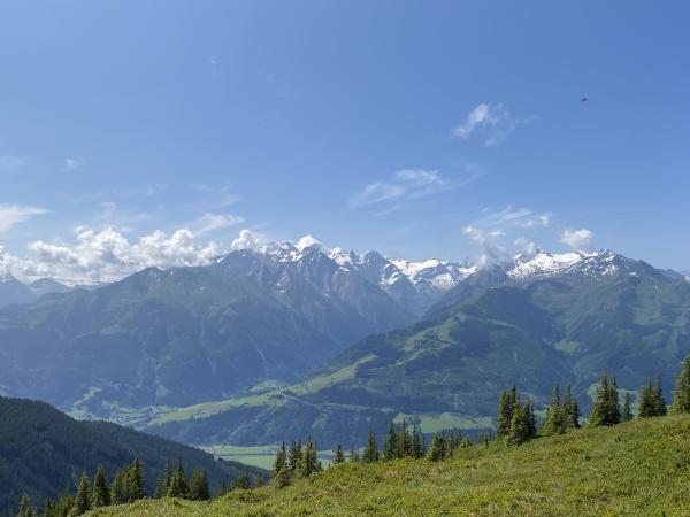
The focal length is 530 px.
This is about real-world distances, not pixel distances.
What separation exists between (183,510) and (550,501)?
127 ft

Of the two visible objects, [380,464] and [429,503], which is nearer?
[429,503]

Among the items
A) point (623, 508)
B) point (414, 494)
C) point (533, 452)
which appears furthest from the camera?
point (533, 452)

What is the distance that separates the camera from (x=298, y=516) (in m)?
45.4

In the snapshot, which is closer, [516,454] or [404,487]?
[404,487]

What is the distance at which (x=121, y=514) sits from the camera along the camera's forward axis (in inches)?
2311

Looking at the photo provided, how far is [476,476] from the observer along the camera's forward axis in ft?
188

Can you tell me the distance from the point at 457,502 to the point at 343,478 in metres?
24.6

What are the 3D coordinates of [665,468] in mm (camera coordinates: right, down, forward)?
(28599, 18741, 47156)

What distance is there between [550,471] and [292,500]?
26801 mm

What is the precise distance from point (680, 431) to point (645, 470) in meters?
12.9

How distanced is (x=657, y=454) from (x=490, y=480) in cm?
1623

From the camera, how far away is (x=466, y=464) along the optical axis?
2680 inches

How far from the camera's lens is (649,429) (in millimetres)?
65688

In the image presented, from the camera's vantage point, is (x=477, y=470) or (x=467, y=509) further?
(x=477, y=470)

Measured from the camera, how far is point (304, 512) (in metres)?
46.6

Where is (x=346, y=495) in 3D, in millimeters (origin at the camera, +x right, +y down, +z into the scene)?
(180, 24761, 55062)

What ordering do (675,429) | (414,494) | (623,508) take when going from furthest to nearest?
(675,429) → (414,494) → (623,508)

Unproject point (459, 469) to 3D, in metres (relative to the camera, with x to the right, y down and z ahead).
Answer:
(14.11, 26.02, 65.12)

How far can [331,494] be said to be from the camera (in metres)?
56.5

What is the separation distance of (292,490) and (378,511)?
948 inches

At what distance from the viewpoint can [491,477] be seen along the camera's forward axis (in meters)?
55.1

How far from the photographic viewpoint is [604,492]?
1694 inches
